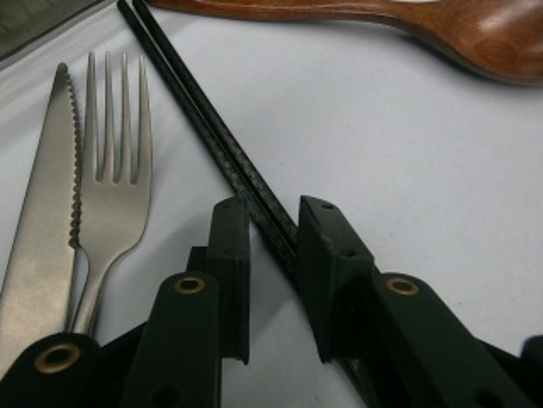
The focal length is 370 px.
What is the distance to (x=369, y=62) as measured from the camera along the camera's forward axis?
154 millimetres

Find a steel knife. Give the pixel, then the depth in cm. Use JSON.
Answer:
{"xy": [46, 211], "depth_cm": 11.7}

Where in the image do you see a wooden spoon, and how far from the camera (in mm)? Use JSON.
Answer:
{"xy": [475, 26], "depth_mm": 148}

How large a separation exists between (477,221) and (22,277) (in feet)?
0.503

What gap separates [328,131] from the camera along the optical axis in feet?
0.467

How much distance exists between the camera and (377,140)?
0.468 feet

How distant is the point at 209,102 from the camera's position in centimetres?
14.0

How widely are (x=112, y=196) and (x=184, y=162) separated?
2.8 centimetres

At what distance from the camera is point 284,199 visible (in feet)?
0.433

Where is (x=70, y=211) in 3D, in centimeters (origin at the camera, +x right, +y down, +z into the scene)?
(-6.7, 0.3, 11.8)

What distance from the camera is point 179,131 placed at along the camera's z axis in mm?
137

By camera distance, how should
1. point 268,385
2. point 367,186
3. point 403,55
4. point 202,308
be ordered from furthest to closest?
point 403,55
point 367,186
point 268,385
point 202,308

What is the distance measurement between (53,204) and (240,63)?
0.089 m

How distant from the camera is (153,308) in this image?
63mm

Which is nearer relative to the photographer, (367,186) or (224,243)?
(224,243)

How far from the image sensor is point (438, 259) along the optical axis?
13.0 centimetres

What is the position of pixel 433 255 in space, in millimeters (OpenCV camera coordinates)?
(55, 18, 130)

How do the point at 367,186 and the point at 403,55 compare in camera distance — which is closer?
the point at 367,186
